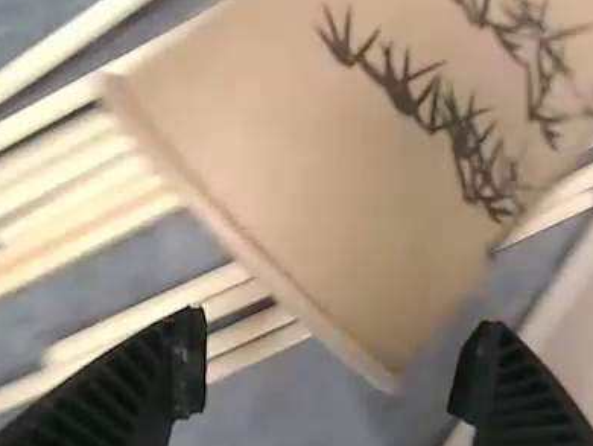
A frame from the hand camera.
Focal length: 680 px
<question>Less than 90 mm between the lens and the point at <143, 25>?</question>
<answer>No</answer>
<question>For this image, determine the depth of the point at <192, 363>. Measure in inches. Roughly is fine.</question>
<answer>About 5 in</answer>
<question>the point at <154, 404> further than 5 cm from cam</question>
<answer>Yes</answer>
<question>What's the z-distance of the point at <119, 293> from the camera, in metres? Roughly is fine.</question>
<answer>About 0.17 m</answer>
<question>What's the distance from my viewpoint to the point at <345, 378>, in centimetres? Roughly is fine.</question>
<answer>About 20 cm</answer>
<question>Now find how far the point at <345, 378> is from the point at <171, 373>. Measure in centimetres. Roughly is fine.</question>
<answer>About 9 cm</answer>
